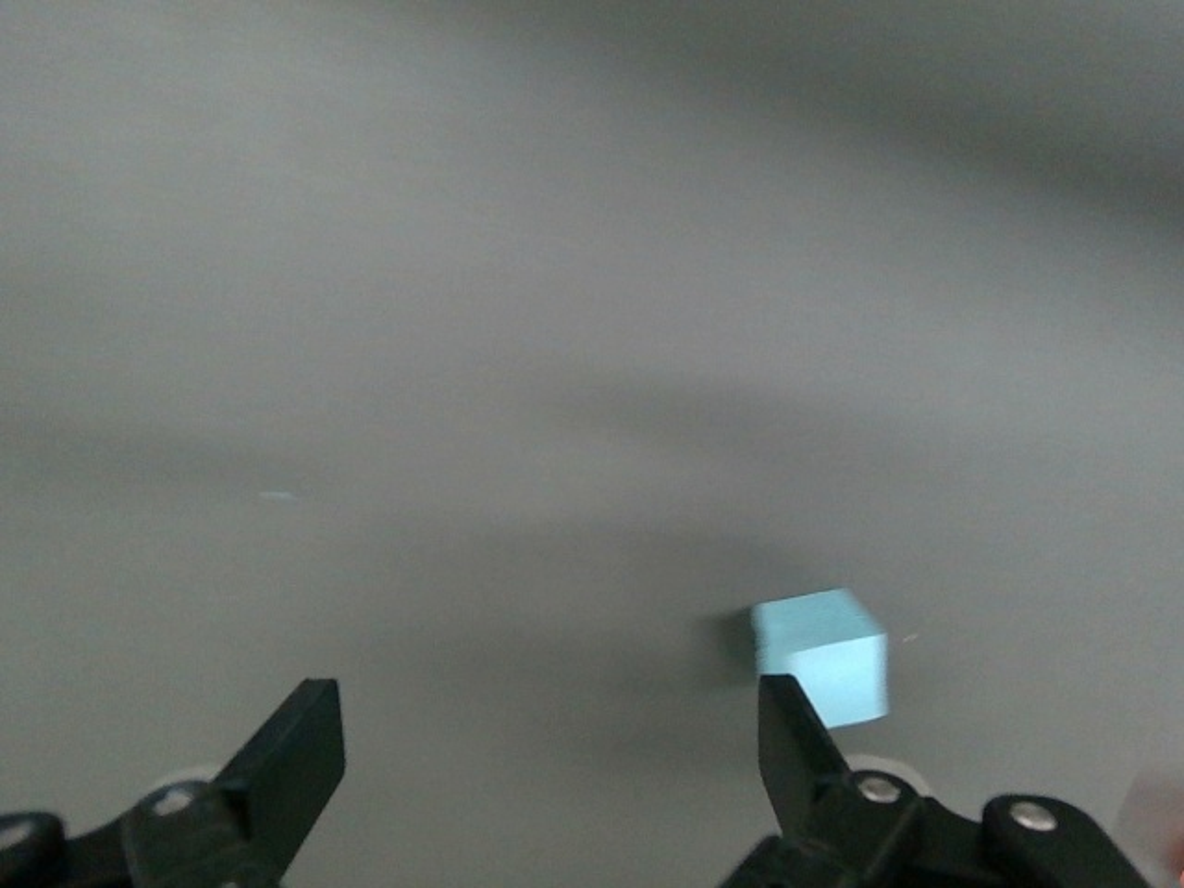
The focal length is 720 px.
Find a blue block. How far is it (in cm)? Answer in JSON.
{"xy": [820, 639], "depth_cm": 45.8}
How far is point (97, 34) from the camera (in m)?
0.343
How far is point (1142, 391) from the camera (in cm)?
46.0
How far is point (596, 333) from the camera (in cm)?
41.1
